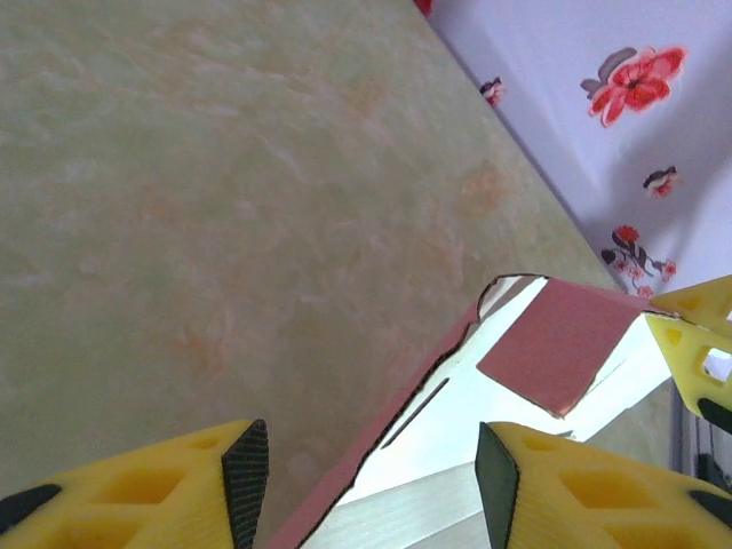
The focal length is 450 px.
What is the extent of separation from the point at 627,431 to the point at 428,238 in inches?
10.70

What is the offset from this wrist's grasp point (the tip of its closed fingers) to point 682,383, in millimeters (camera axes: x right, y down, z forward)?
(100, 5, 47)

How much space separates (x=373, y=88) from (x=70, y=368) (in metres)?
0.344

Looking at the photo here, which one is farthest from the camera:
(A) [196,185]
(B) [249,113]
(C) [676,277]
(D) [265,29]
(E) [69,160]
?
(C) [676,277]

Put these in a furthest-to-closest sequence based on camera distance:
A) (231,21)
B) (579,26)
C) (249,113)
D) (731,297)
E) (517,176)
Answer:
(579,26) → (517,176) → (231,21) → (249,113) → (731,297)

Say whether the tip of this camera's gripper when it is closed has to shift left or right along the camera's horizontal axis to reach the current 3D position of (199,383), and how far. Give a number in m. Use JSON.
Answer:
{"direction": "left", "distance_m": 0.073}

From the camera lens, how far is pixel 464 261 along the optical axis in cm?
37.5

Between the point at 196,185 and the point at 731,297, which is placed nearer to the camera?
the point at 731,297

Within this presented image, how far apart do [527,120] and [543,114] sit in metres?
0.024

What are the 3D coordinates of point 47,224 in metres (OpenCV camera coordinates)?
(-0.130, -0.020, 0.182)

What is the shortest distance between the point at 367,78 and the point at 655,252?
50.4cm

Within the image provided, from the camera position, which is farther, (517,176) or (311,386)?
(517,176)

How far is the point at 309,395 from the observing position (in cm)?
22.4

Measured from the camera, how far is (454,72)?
1.876 ft

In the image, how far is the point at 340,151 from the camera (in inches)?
13.18

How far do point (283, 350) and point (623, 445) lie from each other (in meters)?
0.348

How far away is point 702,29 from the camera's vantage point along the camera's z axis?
20.86 inches

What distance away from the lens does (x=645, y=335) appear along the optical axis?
204 millimetres

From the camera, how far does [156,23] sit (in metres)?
0.275

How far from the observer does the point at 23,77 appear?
0.204m

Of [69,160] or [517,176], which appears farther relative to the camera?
[517,176]

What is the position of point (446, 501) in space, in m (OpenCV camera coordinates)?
(0.044, 0.124, 0.243)

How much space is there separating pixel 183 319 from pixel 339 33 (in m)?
0.336

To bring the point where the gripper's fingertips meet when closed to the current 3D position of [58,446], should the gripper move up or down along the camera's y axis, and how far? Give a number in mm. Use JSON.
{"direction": "down", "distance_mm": 29}

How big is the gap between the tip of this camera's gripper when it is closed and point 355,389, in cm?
15.1

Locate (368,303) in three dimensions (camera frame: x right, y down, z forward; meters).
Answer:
(0.002, 0.018, 0.280)

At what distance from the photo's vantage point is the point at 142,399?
0.575 feet
